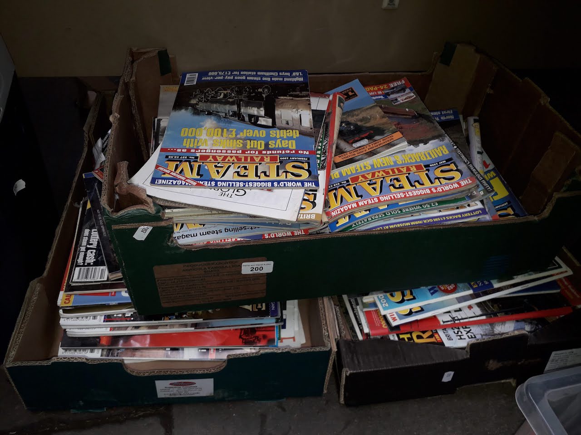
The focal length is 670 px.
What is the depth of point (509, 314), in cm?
91.1
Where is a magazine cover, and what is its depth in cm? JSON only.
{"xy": [182, 340], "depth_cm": 88.4}
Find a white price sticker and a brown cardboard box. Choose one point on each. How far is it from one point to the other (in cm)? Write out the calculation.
White price sticker: pixel (184, 388), depth ~ 86.0 cm
Brown cardboard box: pixel (145, 378), depth ~ 83.6 cm
Offset in the image plane ~ 4.9 cm
Depth offset = 86.0 - 83.6 = 2.4 cm
Distance = sqrt(offset in the image plane**2 + depth offset**2) = sqrt(4.9**2 + 2.4**2) = 5.5 cm
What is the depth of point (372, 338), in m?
0.88
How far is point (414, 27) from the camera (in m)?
1.01
